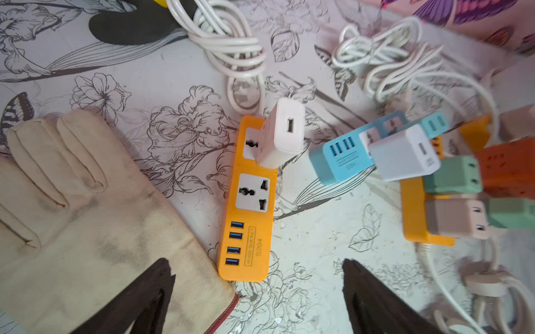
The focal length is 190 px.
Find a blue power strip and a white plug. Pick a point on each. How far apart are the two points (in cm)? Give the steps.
Blue power strip: at (338, 159), depth ~ 23.1 cm
White plug: at (283, 128), depth ~ 15.4 cm
Offset across the image ~ 8.2 cm
Depth offset = 23.1 - 15.4 = 7.7 cm
Total distance = sqrt(offset across the image**2 + depth offset**2) = sqrt(8.2**2 + 7.7**2) = 11.2 cm
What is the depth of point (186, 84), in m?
0.232
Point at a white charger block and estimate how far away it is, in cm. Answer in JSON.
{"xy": [404, 156], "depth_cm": 21.6}
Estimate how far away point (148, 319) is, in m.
0.081
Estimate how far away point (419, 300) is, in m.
0.252
